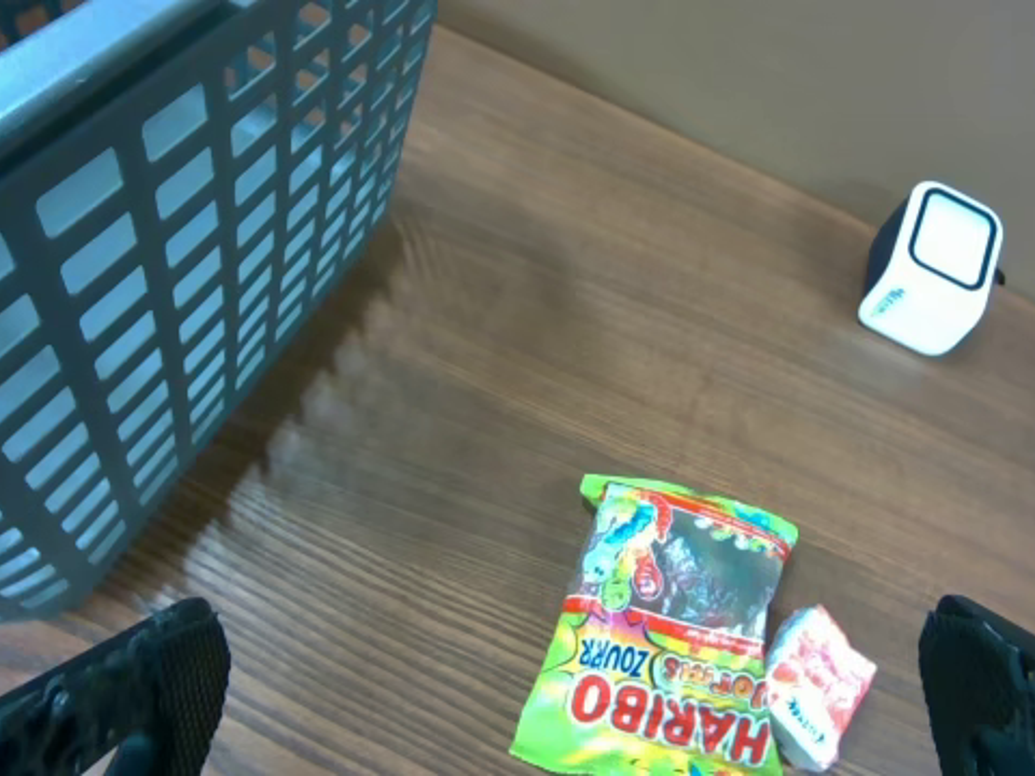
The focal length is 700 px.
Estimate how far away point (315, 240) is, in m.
0.357
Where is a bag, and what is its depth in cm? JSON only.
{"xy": [650, 690], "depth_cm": 35.1}
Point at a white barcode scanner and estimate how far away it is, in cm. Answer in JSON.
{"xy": [936, 244], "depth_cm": 58.2}
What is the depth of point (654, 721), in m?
0.348
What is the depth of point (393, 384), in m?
0.445
